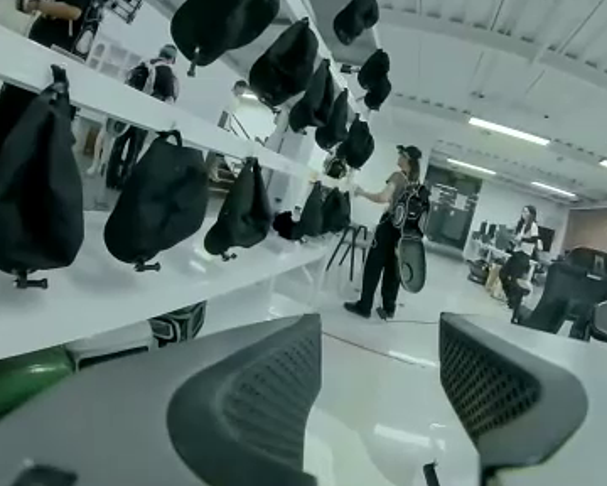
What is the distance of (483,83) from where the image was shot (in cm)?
224.6

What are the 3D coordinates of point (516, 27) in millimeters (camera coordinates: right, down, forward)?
(1776, -1887, 1209)

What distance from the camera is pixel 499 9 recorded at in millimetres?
1133

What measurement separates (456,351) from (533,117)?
4.224 metres

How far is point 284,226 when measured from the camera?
1.602m

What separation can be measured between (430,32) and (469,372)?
9.024 feet

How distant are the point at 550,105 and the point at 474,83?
1.082 m

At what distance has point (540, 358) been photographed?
56 mm

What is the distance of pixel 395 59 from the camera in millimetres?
2651

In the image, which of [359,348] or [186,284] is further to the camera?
[359,348]

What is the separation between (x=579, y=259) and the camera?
947mm

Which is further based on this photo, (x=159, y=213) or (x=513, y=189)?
(x=513, y=189)

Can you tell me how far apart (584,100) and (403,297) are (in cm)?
326.7

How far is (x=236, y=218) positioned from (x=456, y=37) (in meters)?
2.495

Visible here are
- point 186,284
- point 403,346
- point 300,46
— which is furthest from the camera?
point 403,346

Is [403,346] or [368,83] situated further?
[403,346]

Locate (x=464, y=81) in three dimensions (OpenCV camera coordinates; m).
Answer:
(1.996, -2.075, 2.415)

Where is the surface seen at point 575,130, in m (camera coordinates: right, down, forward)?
(3.755, -1.458, 2.022)

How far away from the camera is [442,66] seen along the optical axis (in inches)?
92.04

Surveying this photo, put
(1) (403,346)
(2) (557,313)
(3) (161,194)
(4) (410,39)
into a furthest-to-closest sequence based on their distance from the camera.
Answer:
(4) (410,39)
(1) (403,346)
(2) (557,313)
(3) (161,194)

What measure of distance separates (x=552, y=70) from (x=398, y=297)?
2926mm

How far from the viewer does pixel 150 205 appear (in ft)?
1.327

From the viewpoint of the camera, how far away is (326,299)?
7.848 ft
